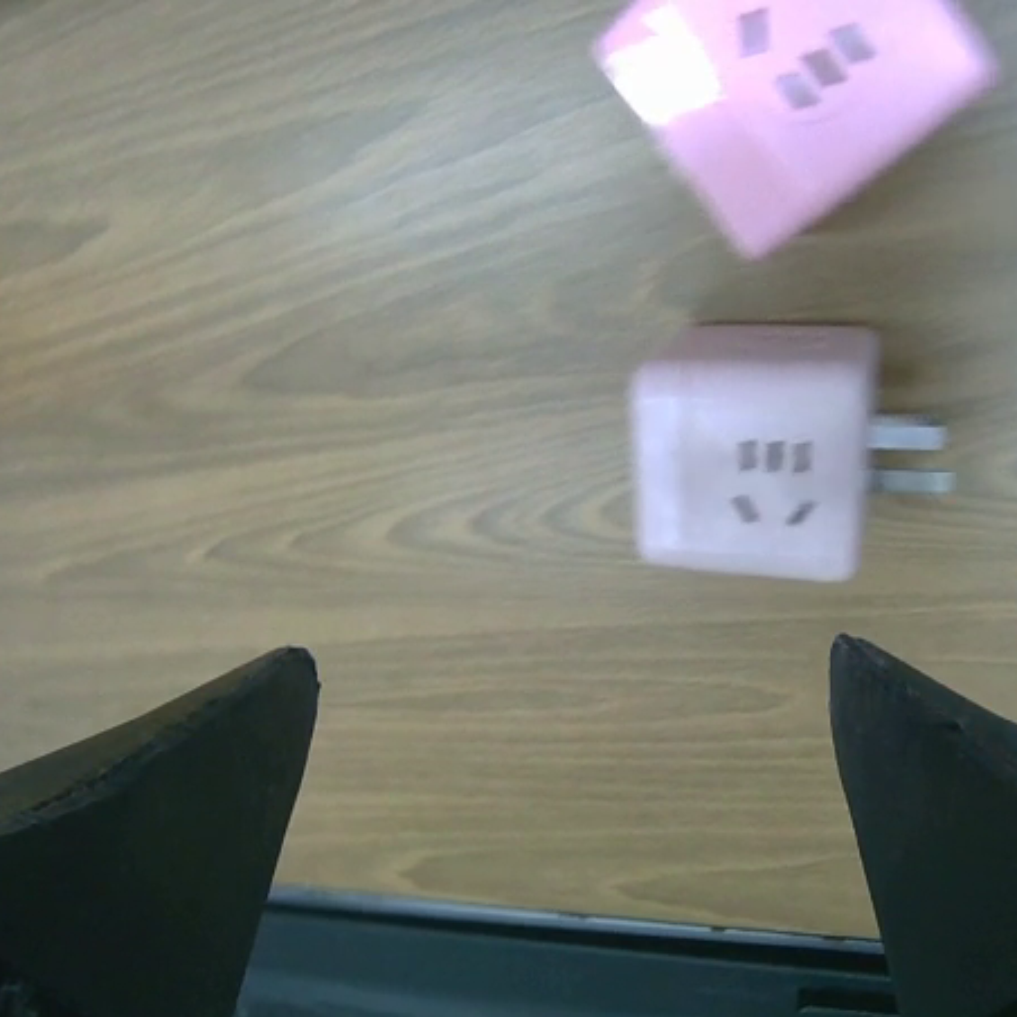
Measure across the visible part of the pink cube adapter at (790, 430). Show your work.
True size ≈ 6.6 cm
Edge pixels: (790, 327), (790, 577)
Apparent size = 577 - 327 = 250 px
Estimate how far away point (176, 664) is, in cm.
40.2
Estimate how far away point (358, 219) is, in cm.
28.1
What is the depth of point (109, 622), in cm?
40.4
